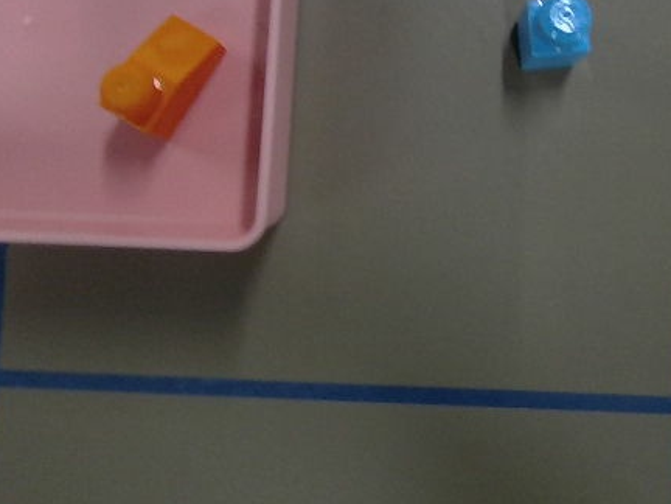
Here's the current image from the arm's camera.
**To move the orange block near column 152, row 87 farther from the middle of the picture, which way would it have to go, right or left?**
left

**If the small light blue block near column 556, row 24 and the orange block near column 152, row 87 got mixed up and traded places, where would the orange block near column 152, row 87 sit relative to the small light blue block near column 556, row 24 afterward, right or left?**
right

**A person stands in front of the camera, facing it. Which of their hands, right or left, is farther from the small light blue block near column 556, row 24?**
right

